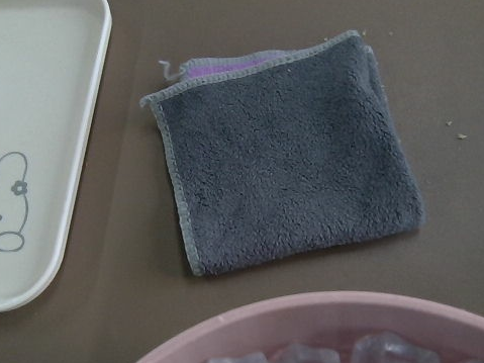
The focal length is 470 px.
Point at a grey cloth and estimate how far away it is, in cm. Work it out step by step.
Location: (287, 163)
Endpoints: (174, 191), (393, 126)
Size in the image = √((393 − 174)² + (191 − 126)²) = 228 px
Physical size ≈ 12.1 cm
Distance = focal length × physical size ÷ size in the image = 470 × 12.1 ÷ 228 = 24.9 cm
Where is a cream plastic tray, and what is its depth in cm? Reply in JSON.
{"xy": [11, 64], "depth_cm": 31.0}
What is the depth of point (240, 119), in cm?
26.4
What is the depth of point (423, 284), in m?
0.233
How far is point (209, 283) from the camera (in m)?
0.246
